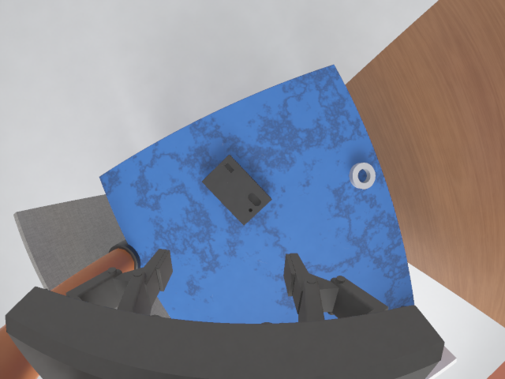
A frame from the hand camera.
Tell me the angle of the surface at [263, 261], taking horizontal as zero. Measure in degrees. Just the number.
0
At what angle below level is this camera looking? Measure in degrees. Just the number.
85
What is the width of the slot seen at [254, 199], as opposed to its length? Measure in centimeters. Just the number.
1.6
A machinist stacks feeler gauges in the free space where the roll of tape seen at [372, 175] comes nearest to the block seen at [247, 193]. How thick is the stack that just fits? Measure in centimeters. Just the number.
18.2
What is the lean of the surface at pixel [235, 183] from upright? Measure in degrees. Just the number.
90
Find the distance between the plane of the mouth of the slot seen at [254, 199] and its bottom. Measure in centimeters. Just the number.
0.6
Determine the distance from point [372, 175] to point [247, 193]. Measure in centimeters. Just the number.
27.7
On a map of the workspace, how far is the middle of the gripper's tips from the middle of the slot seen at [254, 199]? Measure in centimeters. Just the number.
1.6
